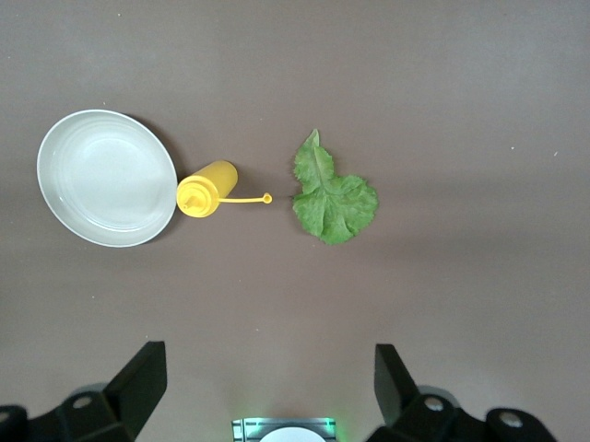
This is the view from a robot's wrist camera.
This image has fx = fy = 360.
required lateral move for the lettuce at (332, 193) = right
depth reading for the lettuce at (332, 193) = 0.519 metres
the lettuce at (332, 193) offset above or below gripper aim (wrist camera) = up: 0.060 metres
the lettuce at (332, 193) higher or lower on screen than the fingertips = higher
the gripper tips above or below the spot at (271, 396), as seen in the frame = above
